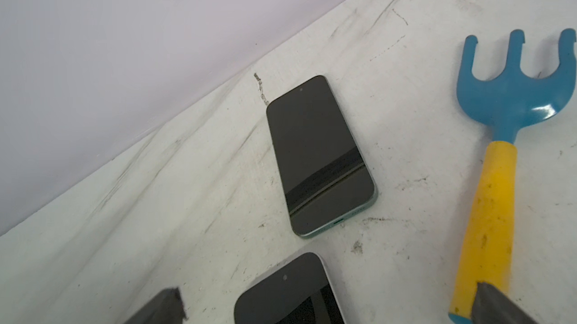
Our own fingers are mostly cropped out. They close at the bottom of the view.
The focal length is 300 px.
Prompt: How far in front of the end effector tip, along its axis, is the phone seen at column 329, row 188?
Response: around 0.132 m

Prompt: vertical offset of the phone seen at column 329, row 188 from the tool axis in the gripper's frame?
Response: 0.057 m down

